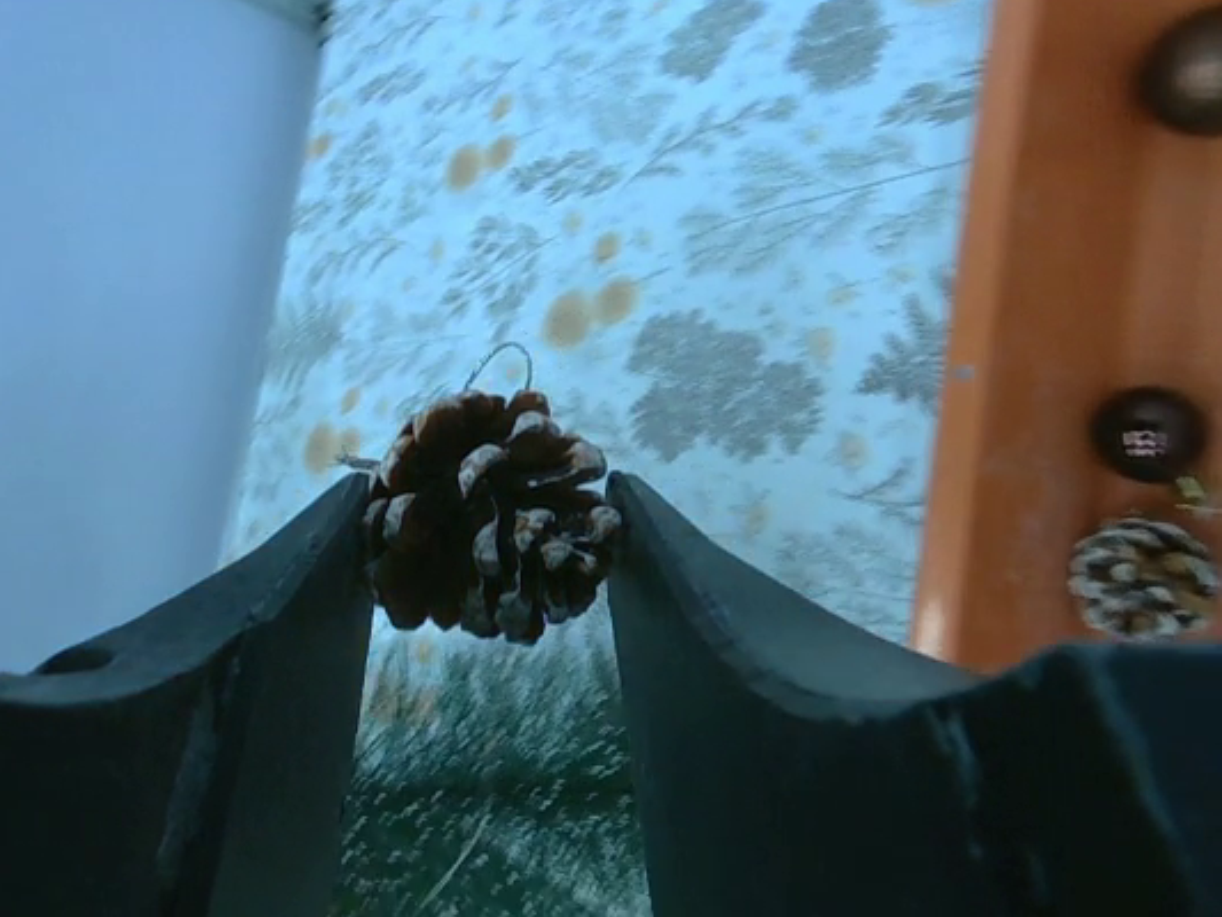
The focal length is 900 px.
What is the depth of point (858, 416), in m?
0.444
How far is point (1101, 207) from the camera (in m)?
0.351
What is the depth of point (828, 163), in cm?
48.2
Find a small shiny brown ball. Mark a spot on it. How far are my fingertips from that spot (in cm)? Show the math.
Where the fingertips would meet: at (486, 496), depth ≈ 14.9 cm
Small shiny brown ball: at (1184, 65), depth ≈ 33.6 cm
Forward = object depth - fingertip depth = 33.6 - 14.9 = 18.7 cm
Right of the fingertips ≈ 26.2 cm
Down from the fingertips ≈ -13.8 cm
Distance = √(forward² + right² + down²) = √(18.7² + 26.2² + (-13.8)²) = 35.0 cm
